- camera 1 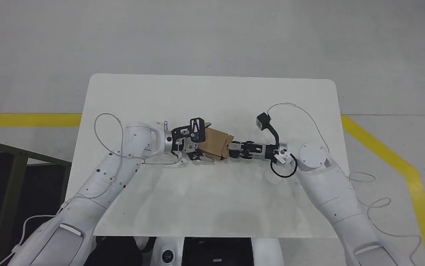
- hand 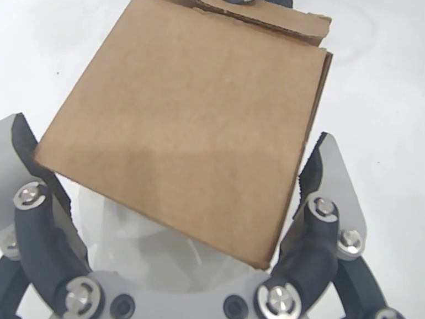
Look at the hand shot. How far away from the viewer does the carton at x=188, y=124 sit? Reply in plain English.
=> The carton at x=188, y=124 has a depth from the camera of 95 mm.
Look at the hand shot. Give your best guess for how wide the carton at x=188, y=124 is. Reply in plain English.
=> A gripper closing on the carton at x=188, y=124 needs an opening of about 88 mm.
